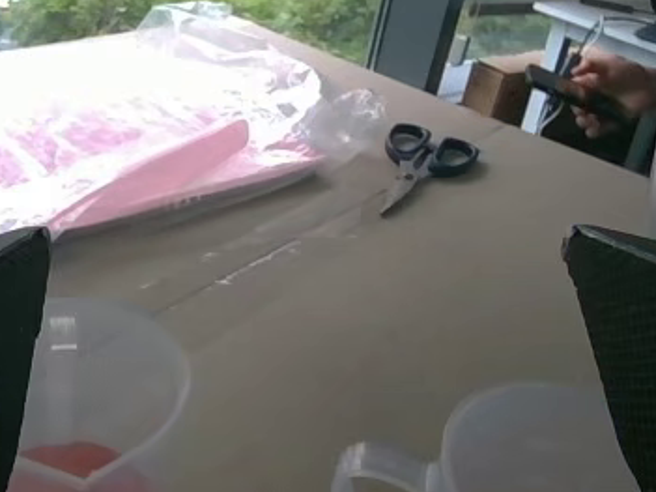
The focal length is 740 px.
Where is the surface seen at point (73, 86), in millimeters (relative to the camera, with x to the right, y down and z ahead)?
(-200, -125, 575)

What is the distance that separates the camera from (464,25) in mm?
1207

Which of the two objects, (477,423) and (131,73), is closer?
(477,423)

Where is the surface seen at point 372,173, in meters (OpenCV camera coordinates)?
(0.033, -0.055, 0.579)

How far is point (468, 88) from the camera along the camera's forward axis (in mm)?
1241

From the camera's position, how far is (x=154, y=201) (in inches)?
17.47

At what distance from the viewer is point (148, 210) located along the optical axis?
44.6 centimetres

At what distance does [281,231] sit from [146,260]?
0.313 ft

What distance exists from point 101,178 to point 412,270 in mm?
195

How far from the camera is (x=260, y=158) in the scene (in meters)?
0.530

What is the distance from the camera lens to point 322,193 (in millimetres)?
534

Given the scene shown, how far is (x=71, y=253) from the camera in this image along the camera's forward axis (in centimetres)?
40.4

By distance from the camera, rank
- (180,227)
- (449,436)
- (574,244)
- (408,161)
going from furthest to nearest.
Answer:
1. (408,161)
2. (180,227)
3. (449,436)
4. (574,244)

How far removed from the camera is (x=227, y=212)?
482mm

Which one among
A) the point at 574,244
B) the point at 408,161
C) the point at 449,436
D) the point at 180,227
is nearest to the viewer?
the point at 574,244

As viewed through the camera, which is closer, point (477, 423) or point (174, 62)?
point (477, 423)

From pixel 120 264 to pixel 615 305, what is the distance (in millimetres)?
345

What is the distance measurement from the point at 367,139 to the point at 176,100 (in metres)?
0.158

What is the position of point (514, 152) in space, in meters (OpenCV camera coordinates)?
(0.159, -0.080, 0.667)

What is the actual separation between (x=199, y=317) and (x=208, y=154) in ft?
0.531

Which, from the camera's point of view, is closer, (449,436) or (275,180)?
(449,436)

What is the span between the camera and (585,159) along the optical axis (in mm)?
686

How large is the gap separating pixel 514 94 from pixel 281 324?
93.2 cm
